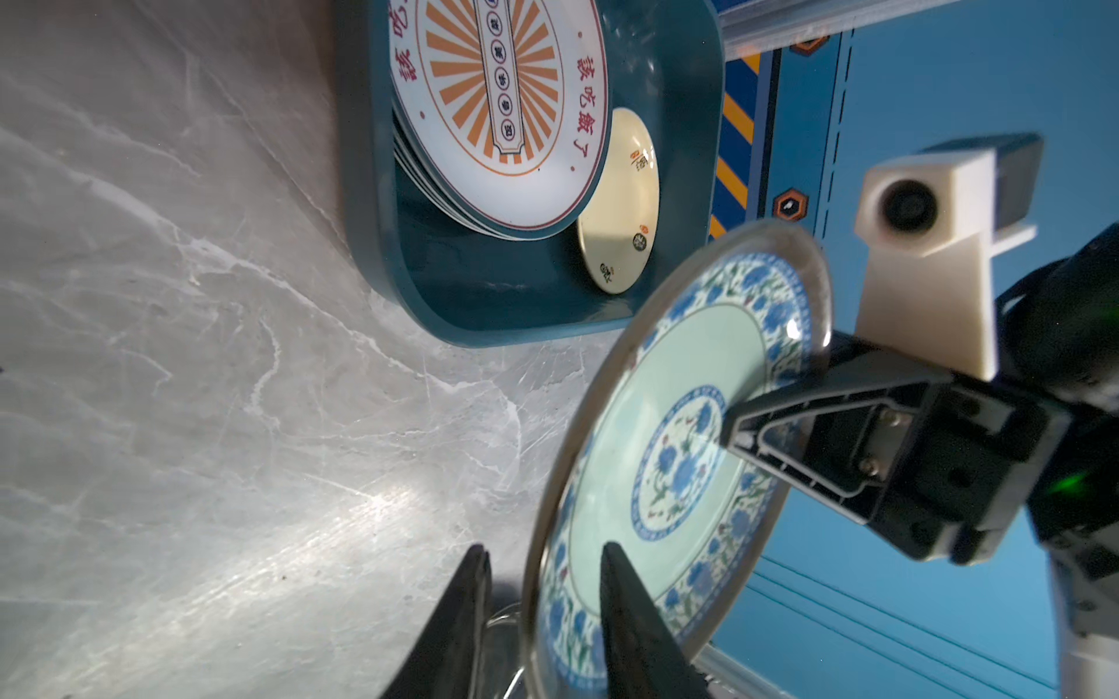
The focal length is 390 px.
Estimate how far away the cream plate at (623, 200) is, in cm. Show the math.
Actual size ≈ 15.1 cm
Opposite edges: (597, 285), (648, 132)
Size in pixels = √((648 − 597)² + (285 − 132)²) = 161 px
Depth = focal length × actual size / size in pixels = 390 × 15.1 / 161 = 36.6 cm
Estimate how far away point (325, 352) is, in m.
0.206
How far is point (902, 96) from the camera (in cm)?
46.0
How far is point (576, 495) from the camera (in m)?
0.090
